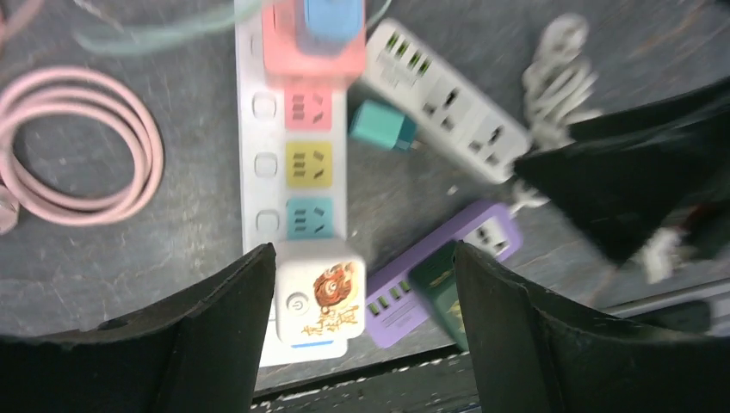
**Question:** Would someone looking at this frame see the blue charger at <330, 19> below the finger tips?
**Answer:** No

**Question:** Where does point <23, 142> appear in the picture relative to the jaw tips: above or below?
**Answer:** Above

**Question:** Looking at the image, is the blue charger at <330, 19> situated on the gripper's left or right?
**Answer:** Left

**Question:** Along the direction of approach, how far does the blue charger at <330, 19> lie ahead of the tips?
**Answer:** 0.096 metres

